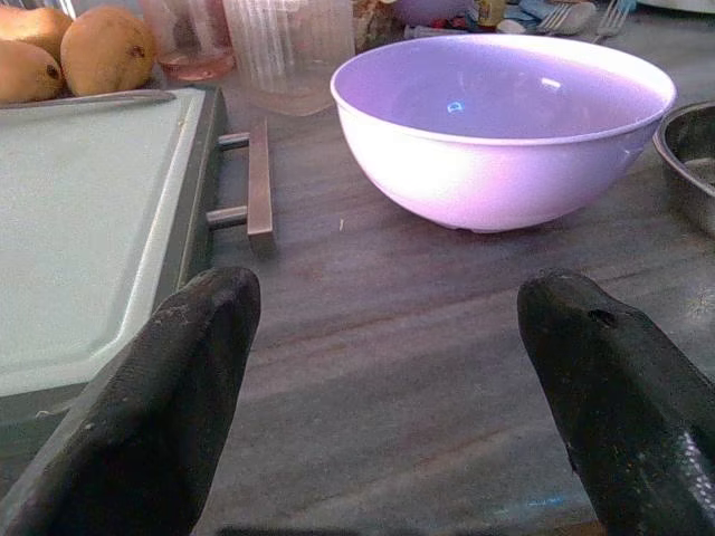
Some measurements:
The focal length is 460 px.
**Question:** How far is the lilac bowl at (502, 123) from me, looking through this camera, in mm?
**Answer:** The camera is 243 mm from the lilac bowl at (502, 123).

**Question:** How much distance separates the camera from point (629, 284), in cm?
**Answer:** It's about 17 cm away.

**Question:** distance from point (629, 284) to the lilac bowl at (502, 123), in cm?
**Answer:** Best guess: 11 cm.

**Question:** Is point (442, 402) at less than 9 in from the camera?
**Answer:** Yes

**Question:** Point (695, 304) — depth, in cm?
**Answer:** 16 cm or so.

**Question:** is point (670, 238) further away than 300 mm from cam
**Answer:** No

